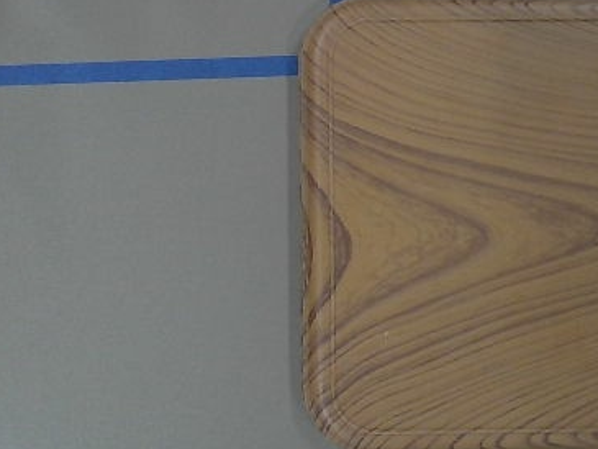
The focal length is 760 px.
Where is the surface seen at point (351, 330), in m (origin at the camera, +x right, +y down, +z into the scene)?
(0.024, 0.049, 0.364)

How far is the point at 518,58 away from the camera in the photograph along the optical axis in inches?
14.23

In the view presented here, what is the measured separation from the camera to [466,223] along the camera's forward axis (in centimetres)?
36.4

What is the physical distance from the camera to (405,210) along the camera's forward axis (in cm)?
36.2

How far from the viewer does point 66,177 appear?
36.7cm

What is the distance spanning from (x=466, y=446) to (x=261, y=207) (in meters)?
0.15

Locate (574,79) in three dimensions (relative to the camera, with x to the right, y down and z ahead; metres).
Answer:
(0.131, -0.069, 0.363)

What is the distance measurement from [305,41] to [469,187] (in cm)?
10.4

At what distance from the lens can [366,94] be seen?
360 millimetres

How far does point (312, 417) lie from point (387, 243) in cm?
9.0

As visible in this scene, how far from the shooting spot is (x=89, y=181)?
36.8cm

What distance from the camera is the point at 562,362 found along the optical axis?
1.208 ft

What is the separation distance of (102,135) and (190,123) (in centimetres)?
4.4

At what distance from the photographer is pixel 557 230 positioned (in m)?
0.37

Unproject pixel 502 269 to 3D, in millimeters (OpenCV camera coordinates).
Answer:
(95, 21, 365)

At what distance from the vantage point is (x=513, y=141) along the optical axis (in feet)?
1.19

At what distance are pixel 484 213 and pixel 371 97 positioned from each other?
3.01 inches

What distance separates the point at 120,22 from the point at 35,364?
17.2 cm
